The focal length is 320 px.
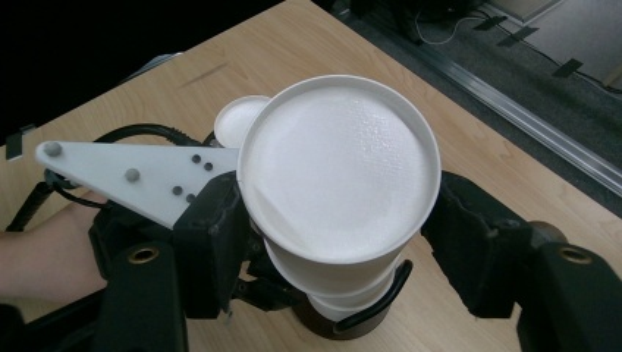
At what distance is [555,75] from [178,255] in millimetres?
1700

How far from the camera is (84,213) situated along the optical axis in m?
0.20

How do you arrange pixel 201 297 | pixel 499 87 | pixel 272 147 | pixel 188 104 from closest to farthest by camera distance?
pixel 201 297, pixel 272 147, pixel 188 104, pixel 499 87

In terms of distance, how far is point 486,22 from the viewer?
1.52 meters

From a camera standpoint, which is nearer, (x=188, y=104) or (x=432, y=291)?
(x=432, y=291)

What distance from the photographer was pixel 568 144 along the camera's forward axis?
3.782 ft

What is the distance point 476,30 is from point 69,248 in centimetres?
175.7

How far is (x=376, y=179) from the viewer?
0.09m

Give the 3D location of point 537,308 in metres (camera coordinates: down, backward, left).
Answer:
(0.027, -0.064, -0.046)

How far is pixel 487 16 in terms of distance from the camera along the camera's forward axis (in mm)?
1538

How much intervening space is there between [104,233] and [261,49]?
1.409ft

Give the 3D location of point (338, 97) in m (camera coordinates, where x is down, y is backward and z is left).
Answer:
(-0.024, -0.097, -0.008)

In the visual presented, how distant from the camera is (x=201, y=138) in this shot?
1.441ft

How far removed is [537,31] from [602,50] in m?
0.26

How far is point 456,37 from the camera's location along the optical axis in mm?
1476

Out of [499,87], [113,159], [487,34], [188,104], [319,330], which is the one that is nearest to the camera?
[113,159]

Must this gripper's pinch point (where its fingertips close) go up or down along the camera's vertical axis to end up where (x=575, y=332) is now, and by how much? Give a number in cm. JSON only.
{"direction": "down", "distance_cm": 1.8}

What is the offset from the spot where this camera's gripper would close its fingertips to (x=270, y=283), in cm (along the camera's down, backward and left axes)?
(7.2, -11.8, 3.7)

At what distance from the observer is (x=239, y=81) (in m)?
0.49

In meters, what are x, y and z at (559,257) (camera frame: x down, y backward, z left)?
(0.016, -0.063, -0.050)

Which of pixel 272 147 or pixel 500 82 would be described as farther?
pixel 500 82

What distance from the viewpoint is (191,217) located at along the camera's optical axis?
0.231ft

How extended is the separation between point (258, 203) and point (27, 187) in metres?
0.49

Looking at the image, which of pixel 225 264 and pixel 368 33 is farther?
pixel 368 33

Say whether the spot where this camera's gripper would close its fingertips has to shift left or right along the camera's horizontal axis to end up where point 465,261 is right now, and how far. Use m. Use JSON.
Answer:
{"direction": "right", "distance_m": 0.029}

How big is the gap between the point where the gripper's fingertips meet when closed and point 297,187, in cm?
2.8

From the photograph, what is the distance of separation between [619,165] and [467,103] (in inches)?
21.30
